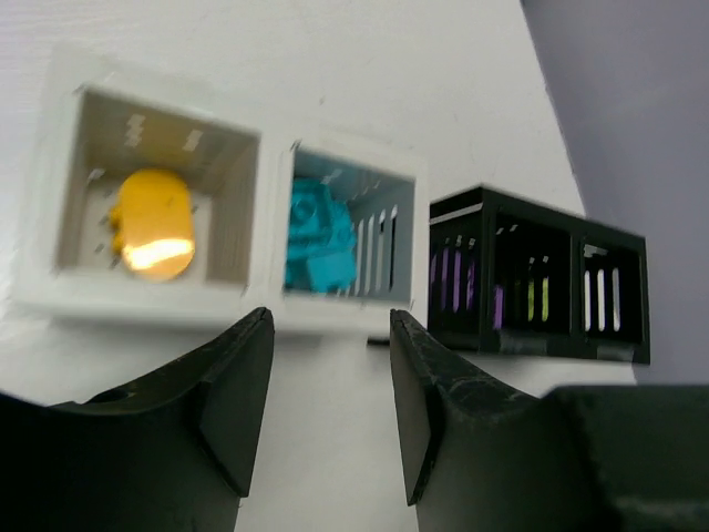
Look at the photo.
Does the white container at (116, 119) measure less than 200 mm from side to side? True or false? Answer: True.
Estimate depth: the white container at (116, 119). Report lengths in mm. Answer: Around 197 mm.
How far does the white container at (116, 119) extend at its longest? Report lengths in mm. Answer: Around 187 mm.
